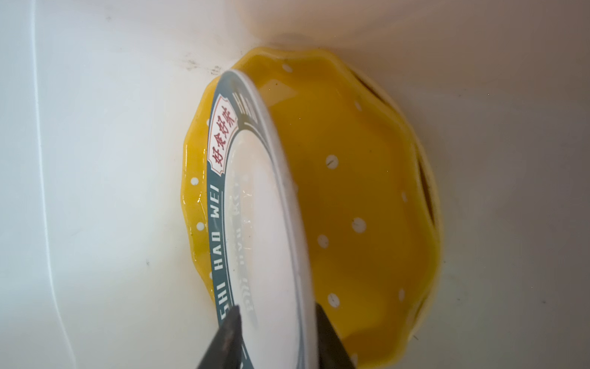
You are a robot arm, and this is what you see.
i need the depth for point (326, 317)
Answer in mm.
=> 81 mm
What's the straight distance from point (509, 249) over to point (89, 137), in mm?
=> 258 mm
For this photo, is point (114, 350) or point (509, 249) closer to the camera?
=> point (509, 249)
